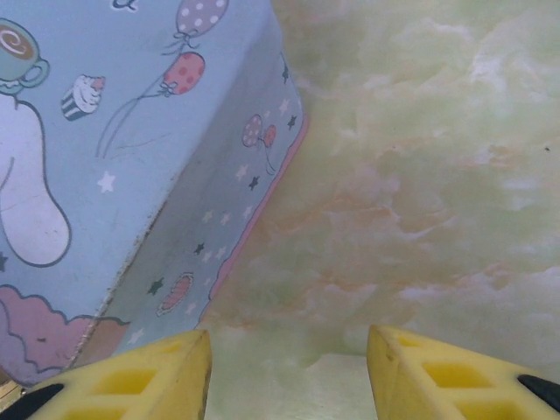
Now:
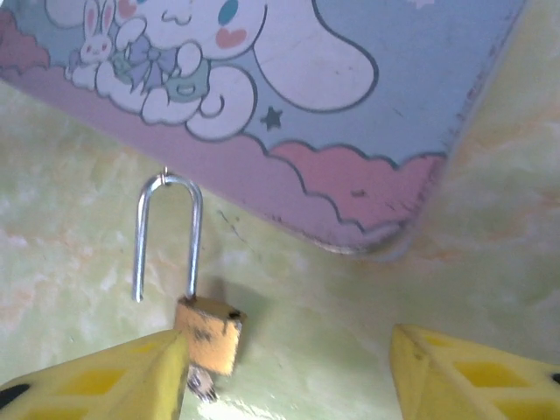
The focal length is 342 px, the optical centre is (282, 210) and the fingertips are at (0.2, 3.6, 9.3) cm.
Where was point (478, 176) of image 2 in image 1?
[275, 254]
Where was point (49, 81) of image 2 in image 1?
out of view
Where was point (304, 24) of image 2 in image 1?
[35, 183]
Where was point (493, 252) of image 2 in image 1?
[282, 322]
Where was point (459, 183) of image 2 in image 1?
[257, 262]
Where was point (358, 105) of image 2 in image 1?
[54, 264]
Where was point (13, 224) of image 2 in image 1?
out of view
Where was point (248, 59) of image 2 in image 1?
out of view
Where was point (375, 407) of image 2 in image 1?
out of view
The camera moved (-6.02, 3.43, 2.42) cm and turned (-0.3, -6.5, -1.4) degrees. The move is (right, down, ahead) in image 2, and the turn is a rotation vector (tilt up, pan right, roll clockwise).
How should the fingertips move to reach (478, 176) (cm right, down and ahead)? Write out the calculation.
Same point in image 1: (275, 254)
Lens distortion: small
Without the rotation = (275, 254) rotated by (0.3, 6.5, 1.4) degrees = (313, 253)
Disparity in x = 313 − 478 = -165 px
Pixels from centre = 313 − 282 = 31 px
Depth = (focal length × move right − pixels from centre × move ahead) ÷ disparity = (342 × (-6.02) − 31 × 2.42) ÷ (-165) = (-2058.84 − 75.02) ÷ (-165) = -2133.86 ÷ (-165) = 12.9 cm
Right of the camera = (x − centre x) × depth ÷ focal length = (478 − 282) × 12.9 ÷ 342 = 7.4 cm
Down from the camera = (y − centre y) × depth ÷ focal length = (176 − 210) × 12.9 ÷ 342 = -1.3 cm
Offset = (right, down, depth) − fingertips = (7.4, -1.3, 12.9) − (0.2, 3.6, 9.3) = (7.2, -4.9, 3.6) cm
If I closed now, would that point be between the fingertips? no
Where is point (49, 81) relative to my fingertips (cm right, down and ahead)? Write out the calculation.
Same point in image 1: out of view, so can't triangulate
Depth ≈ 11.5 cm
Right of the camera ≈ -8.0 cm
Down from the camera ≈ -4.4 cm
Offset = (right, down, depth) − fingertips = (-8.0, -4.4, 11.5) − (0.2, 3.6, 9.3) = (-8.2, -8.0, 2.2) cm
If I closed now, would that point be between the fingertips? no
